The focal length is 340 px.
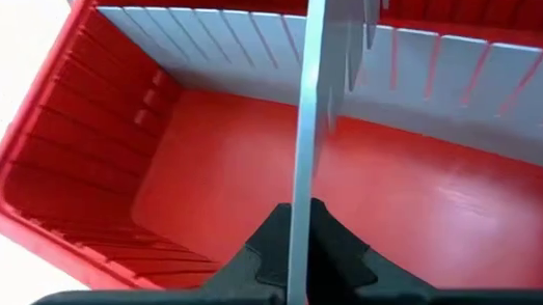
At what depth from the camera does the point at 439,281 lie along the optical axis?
31.5 cm

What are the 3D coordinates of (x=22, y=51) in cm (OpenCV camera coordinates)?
(-54.7, -22.2, 72.4)

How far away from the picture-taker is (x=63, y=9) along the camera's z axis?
70.9cm

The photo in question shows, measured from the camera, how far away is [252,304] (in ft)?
0.112

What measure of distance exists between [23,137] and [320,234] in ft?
1.129

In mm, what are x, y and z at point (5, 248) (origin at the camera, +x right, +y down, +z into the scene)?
(-465, 168, 568)

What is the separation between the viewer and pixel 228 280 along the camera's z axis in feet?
0.195

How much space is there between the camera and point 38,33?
2.358 feet

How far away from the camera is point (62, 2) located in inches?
28.28

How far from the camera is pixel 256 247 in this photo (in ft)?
0.241

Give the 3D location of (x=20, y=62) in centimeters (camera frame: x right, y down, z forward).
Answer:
(-54.3, -19.4, 71.3)

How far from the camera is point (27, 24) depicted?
744 mm

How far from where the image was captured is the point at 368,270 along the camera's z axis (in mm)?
64

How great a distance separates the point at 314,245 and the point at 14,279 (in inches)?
26.19
